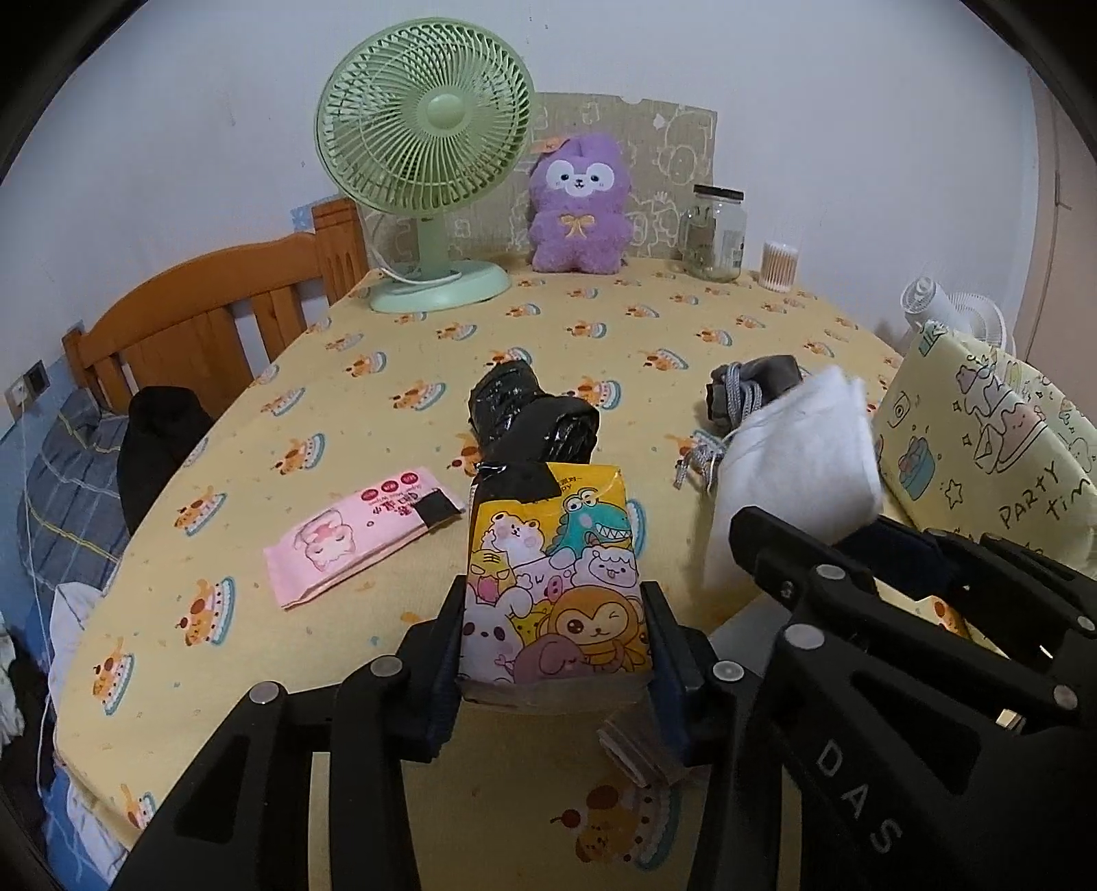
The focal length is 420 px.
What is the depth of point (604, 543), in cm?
11.4
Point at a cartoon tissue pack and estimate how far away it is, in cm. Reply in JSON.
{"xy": [554, 635], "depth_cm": 9.6}
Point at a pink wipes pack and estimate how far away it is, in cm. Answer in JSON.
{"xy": [375, 521], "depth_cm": 17.2}
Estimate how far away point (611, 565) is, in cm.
10.9
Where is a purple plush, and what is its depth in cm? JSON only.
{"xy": [581, 184], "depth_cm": 45.4}
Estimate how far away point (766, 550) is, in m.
0.102
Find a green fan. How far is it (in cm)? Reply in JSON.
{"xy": [390, 155], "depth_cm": 26.4}
